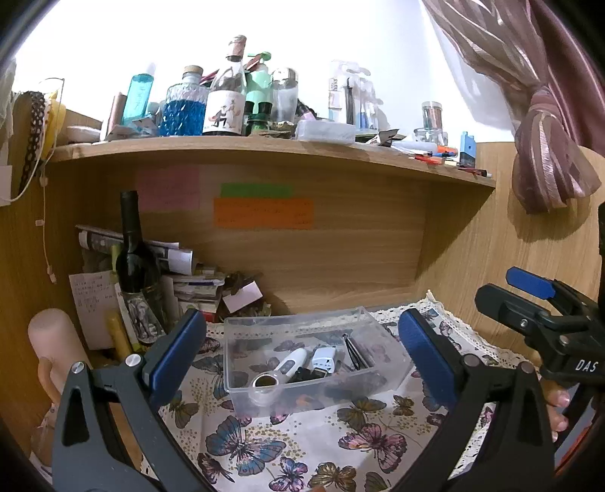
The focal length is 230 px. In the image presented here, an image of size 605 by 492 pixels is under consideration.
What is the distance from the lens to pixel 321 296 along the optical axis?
54.4 centimetres

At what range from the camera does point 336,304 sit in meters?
0.56

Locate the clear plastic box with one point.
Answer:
[265,333]

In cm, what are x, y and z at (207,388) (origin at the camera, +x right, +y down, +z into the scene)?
(-14.3, 21.7, 27.9)

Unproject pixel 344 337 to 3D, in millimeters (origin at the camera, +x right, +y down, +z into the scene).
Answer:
(81, 180, 420)

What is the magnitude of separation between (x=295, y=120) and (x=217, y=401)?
44.4cm

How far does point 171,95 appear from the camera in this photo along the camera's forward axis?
0.22 metres

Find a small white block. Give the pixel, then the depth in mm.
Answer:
[324,360], 334 mm

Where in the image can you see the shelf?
(267, 148)

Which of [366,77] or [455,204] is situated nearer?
[366,77]

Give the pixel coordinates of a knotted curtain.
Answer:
(549,158)

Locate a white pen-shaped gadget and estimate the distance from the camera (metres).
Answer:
(292, 361), 0.341 metres

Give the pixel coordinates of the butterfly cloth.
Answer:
(265,446)

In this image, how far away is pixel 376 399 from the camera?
0.928 feet

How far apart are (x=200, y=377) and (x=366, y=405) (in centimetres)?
25.6

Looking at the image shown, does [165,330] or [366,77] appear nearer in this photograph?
[165,330]

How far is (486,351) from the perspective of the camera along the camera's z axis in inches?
13.01

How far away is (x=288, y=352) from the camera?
39.0 cm

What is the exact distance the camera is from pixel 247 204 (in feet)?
1.48

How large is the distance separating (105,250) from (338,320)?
0.44m

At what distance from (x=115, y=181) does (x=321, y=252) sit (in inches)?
19.22

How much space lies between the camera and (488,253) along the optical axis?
1.187 feet

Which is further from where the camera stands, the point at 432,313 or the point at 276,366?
the point at 432,313
